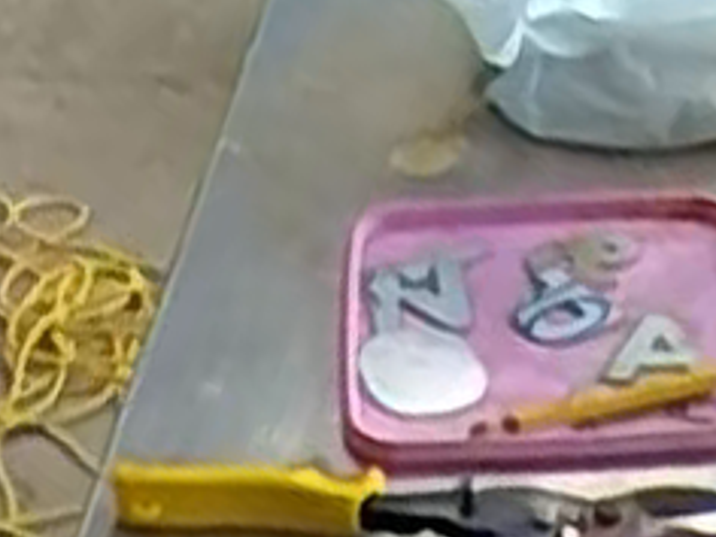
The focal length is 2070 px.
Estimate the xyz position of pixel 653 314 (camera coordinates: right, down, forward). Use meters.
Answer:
(0.130, 0.020, 0.907)

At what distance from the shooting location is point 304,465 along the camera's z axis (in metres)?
0.812

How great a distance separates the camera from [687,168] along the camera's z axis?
3.404ft

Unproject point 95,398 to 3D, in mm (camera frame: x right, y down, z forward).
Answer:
(-257, 129, 2085)

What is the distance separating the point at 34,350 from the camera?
221.0 centimetres

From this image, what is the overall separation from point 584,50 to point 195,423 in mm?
320

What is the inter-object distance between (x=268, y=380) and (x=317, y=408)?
0.029 metres

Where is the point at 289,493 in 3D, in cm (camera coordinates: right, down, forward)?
(-2.6, 8.6, 80.1)

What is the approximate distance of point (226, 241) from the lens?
980 mm

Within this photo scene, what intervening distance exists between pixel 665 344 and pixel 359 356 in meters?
0.134

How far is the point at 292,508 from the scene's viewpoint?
31.47 inches

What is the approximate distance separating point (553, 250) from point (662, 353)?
8.9 cm

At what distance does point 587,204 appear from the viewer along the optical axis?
3.312ft

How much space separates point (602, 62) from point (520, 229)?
0.139 metres

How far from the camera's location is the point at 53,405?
2.106 metres

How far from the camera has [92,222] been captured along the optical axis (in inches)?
93.96

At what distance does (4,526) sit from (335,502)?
1.242 meters

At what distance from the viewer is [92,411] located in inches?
81.37
